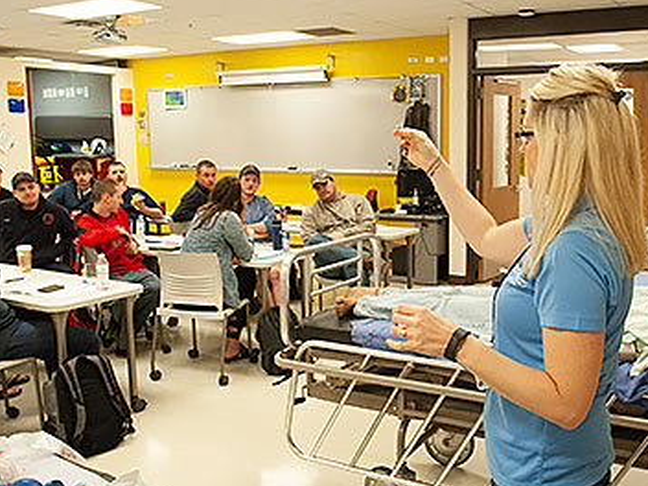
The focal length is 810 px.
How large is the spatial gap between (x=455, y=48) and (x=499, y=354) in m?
7.01

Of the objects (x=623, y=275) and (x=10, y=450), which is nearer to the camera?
(x=623, y=275)

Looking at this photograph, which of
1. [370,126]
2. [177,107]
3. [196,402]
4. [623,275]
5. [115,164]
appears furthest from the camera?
[177,107]

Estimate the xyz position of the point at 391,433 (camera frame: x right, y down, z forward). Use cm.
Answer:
(37, 104, 436)

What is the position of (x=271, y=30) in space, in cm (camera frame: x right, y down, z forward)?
(-51, -218, 871)

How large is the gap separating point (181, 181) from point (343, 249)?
5531mm

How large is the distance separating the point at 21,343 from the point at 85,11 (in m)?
4.06

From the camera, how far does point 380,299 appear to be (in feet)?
11.0

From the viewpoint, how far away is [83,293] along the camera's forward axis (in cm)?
474

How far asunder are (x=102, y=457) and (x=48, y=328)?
32.2 inches

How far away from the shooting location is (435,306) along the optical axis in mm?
3348

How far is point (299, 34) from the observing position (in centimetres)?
911

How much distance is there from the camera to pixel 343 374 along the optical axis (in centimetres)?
302

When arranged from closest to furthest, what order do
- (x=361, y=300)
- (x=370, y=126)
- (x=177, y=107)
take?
(x=361, y=300), (x=370, y=126), (x=177, y=107)

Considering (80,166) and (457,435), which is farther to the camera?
(80,166)

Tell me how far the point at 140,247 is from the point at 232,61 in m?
4.88

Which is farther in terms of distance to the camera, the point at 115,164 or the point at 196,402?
the point at 115,164

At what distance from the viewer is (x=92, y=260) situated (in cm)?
580

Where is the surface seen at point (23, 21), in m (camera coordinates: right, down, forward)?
(-2.75, -2.03, 8.06)

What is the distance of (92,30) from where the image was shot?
847 centimetres

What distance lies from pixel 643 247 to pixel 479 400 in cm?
129

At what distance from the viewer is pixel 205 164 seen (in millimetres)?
7663

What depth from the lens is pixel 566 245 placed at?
145cm
